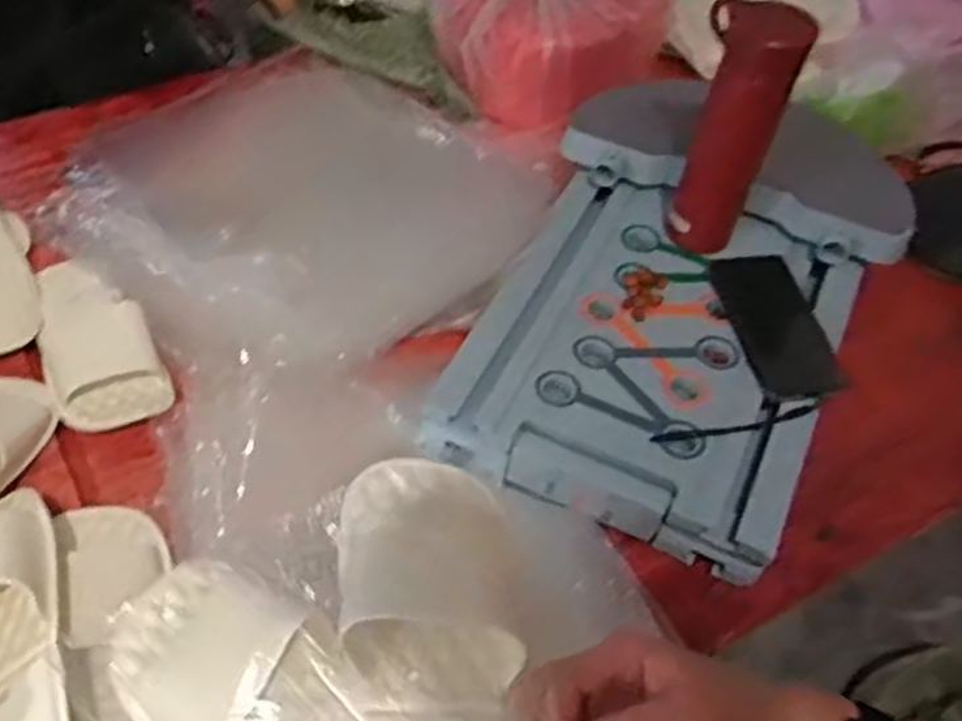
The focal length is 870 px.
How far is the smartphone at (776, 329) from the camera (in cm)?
79.4
